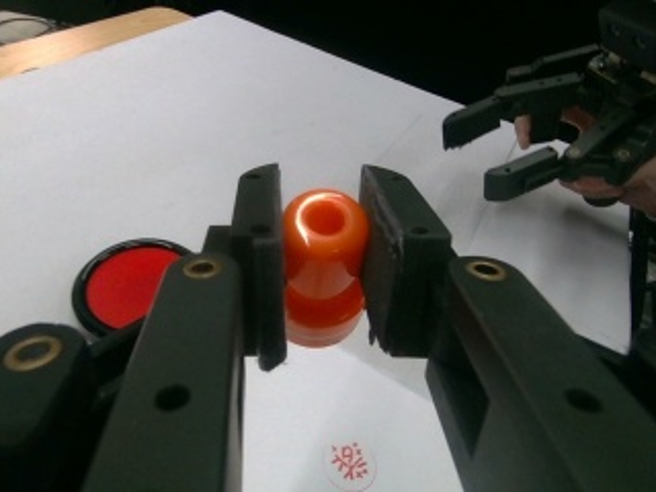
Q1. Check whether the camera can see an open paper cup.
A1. No.

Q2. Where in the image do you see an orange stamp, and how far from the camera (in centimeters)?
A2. (322, 263), 9.6 centimetres

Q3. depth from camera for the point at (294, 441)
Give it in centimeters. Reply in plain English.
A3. The depth at the point at (294, 441) is 19.4 centimetres.

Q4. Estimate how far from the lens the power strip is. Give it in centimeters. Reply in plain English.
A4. No power strip in view, so I can't say.

